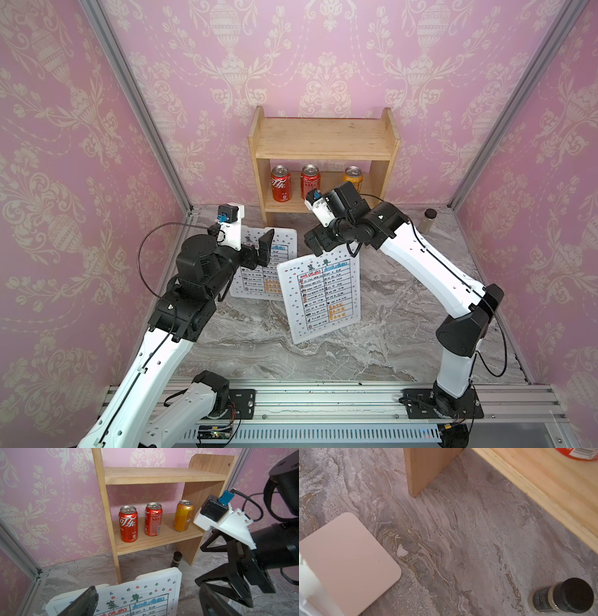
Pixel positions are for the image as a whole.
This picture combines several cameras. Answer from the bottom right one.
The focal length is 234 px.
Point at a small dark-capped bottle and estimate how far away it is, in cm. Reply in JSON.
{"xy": [562, 596], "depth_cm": 29.2}
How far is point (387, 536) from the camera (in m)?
0.410
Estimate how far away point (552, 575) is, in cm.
40.3
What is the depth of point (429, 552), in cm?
40.6
